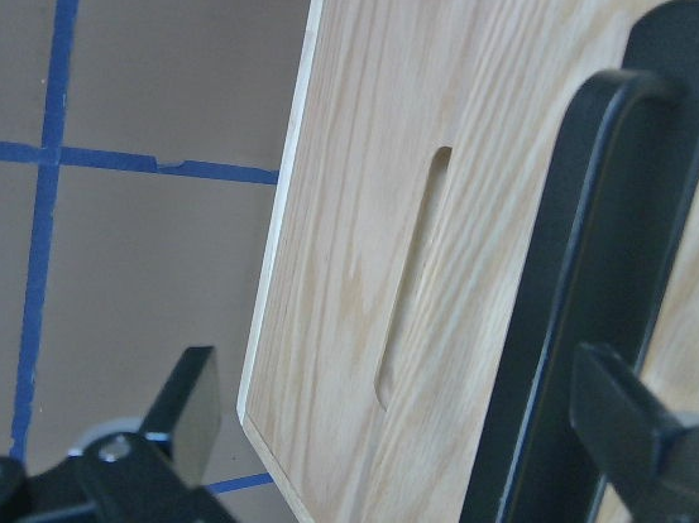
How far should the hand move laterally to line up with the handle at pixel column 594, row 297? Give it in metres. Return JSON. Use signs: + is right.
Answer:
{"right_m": 0.049}
